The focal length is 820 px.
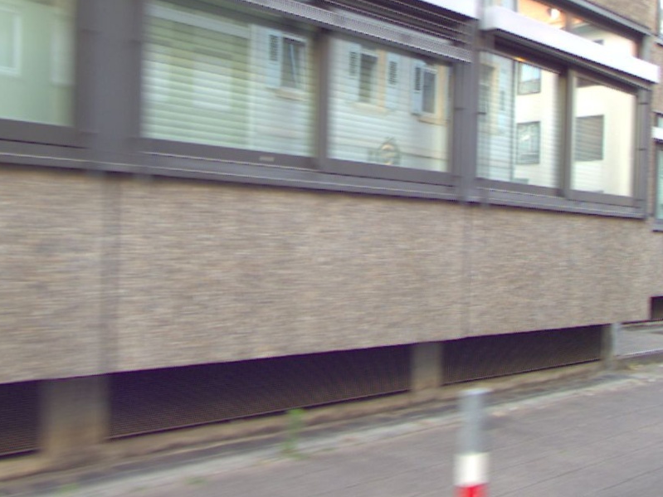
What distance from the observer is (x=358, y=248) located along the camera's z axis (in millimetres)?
5985

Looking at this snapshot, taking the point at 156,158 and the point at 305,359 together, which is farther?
the point at 305,359

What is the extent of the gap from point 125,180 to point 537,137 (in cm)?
3994

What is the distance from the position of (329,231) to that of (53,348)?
7.26 feet

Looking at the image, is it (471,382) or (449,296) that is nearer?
(449,296)

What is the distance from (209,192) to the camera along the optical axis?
195 inches

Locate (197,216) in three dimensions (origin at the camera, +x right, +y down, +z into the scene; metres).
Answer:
(-0.81, -0.18, 4.89)

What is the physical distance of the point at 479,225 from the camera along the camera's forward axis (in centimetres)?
711

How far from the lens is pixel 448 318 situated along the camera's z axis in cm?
677

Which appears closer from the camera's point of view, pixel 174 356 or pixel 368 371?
pixel 174 356

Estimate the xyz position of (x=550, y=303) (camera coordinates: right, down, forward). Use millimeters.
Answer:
(2005, 491, 7924)

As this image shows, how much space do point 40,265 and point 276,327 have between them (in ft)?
5.71

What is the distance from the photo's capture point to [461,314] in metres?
6.91

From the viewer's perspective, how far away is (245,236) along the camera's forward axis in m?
5.19

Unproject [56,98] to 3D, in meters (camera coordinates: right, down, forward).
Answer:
(-1.52, -0.80, 4.42)

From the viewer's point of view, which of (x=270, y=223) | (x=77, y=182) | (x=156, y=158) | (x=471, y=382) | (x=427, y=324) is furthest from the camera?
(x=471, y=382)

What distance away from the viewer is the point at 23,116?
4.06 meters

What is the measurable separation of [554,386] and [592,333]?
121 cm

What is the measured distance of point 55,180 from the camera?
13.8 feet

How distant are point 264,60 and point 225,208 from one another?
46.6 inches

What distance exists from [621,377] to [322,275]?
15.5 feet

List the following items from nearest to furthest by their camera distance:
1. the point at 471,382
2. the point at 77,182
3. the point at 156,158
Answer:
the point at 77,182 → the point at 156,158 → the point at 471,382

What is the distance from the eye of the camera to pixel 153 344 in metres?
4.68
